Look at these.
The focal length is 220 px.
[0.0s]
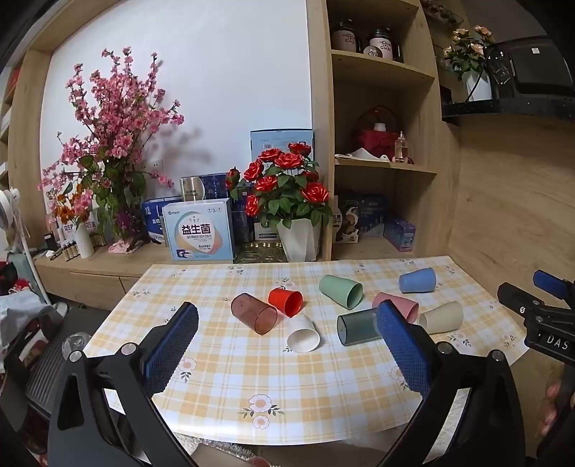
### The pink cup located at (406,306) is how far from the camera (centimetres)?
approx. 42.3 cm

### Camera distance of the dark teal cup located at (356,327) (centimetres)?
approx. 40.0 cm

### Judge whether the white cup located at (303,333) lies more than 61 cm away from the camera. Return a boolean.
false

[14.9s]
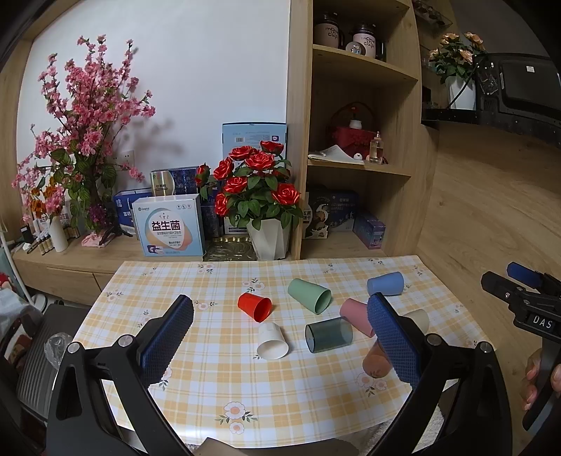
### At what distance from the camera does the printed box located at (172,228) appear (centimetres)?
approx. 74.7 cm

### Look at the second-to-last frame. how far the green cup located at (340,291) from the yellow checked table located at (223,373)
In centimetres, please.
approx. 33.0 cm

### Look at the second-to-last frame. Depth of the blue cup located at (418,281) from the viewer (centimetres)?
approx. 54.2 cm

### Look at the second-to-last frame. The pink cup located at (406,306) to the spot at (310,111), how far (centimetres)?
approx. 89.6 cm

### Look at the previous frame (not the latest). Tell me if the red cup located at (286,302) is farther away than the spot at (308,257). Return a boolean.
false

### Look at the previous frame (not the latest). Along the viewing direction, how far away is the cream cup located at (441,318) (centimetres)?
approx. 38.5 cm

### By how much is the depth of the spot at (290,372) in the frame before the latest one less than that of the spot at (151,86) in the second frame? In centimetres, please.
35.6 cm

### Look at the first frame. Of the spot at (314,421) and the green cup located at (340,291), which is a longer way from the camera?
the green cup located at (340,291)

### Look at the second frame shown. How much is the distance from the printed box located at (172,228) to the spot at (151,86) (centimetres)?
approx. 72.0 cm

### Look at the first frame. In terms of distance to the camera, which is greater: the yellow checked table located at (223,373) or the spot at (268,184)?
the spot at (268,184)

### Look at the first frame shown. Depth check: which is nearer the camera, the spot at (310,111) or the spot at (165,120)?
the spot at (165,120)

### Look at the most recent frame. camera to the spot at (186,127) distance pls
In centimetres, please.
approx. 84.6 cm

